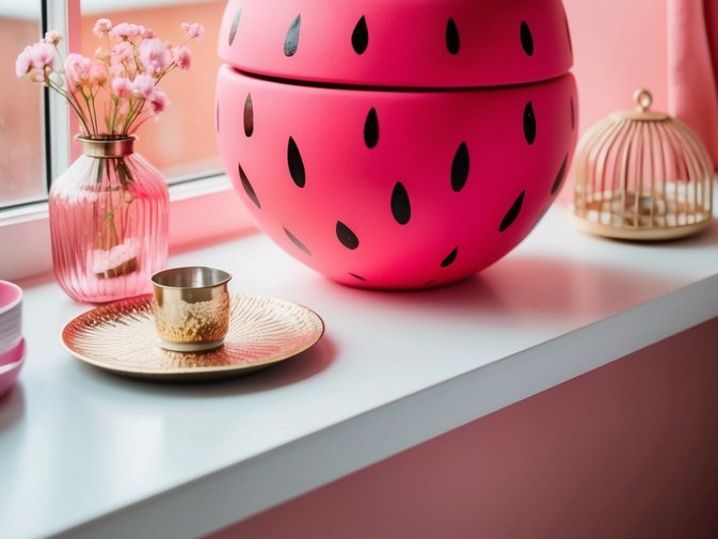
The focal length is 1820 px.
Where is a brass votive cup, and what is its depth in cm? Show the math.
Position in the image: (191, 307)
Edges: (191, 266), (192, 352)
Apparent span = √((192 − 191)² + (352 − 266)²) = 86 px
Actual span ≈ 5.2 cm
Depth = focal length × actual span ÷ apparent span = 1820 × 5.2 ÷ 86 = 110.0 cm
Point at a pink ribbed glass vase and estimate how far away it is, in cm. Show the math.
Position in the image: (109, 222)
Edges: (102, 301), (113, 137)
Apparent span = √((113 − 102)² + (301 − 137)²) = 164 px
Actual span ≈ 10.7 cm
Depth = focal length × actual span ÷ apparent span = 1820 × 10.7 ÷ 164 = 118.7 cm
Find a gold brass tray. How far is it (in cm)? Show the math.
Position in the image: (239, 351)
Edges: (63, 343), (322, 334)
Apparent span = √((322 − 63)² + (343 − 334)²) = 259 px
Actual span ≈ 15.7 cm
Depth = focal length × actual span ÷ apparent span = 1820 × 15.7 ÷ 259 = 110.3 cm
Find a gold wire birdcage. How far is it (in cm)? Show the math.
Position in the image: (642, 176)
Edges: (576, 158), (711, 197)
Apparent span = √((711 − 576)² + (197 − 158)²) = 141 px
Actual span ≈ 10.6 cm
Depth = focal length × actual span ÷ apparent span = 1820 × 10.6 ÷ 141 = 136.8 cm
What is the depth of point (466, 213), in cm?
114.7
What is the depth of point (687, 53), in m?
1.462
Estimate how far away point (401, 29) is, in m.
1.135
